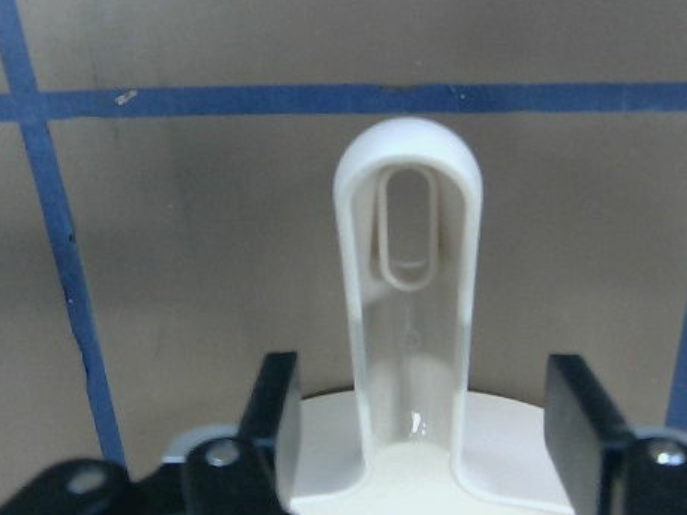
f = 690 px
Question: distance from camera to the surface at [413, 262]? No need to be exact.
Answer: about 25 cm

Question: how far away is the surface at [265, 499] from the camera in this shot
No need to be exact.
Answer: about 10 cm

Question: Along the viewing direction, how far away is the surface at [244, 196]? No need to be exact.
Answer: about 25 cm

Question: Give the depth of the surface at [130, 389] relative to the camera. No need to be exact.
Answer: about 29 cm

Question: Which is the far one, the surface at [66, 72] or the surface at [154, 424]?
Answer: the surface at [154, 424]

